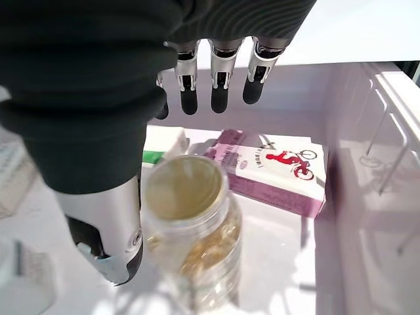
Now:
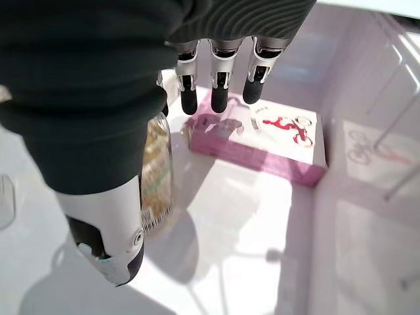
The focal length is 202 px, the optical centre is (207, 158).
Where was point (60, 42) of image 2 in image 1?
on the gripper
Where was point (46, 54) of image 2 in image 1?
on the gripper
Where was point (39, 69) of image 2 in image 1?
on the gripper
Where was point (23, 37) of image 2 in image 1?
on the gripper
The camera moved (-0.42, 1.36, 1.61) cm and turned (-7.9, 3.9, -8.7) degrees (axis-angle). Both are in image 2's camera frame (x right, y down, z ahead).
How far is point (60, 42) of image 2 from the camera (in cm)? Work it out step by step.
In image 1: it moves with the camera, so can't triangulate
Depth ≈ 3.6 cm
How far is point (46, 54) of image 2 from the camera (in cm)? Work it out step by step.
In image 1: it moves with the camera, so can't triangulate
Depth ≈ 3.7 cm
